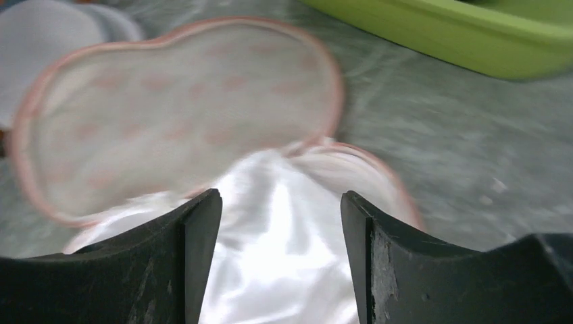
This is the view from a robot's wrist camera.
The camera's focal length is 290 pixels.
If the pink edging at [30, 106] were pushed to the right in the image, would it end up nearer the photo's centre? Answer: yes
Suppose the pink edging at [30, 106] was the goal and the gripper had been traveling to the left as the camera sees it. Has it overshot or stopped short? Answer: stopped short
